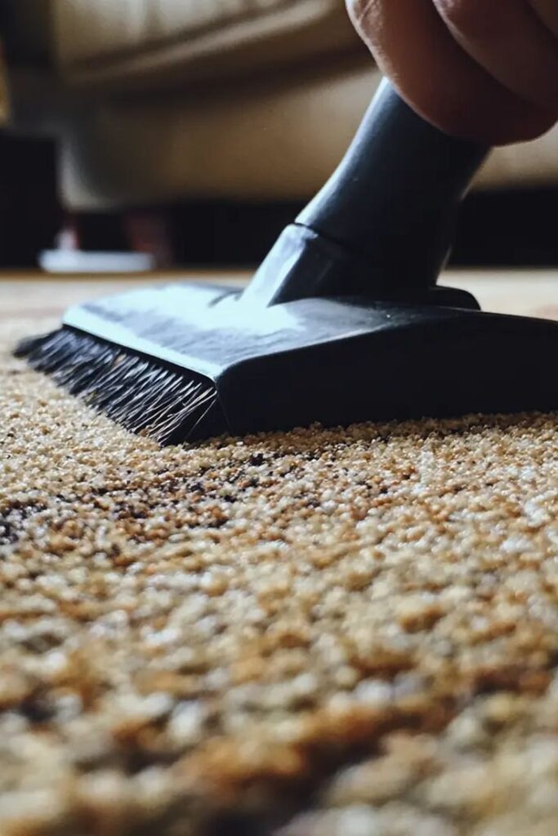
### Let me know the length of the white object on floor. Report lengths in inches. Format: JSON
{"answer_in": 5.7}

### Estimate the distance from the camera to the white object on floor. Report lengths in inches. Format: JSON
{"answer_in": 72.8}

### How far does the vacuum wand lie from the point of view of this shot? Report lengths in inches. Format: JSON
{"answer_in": 18.5}

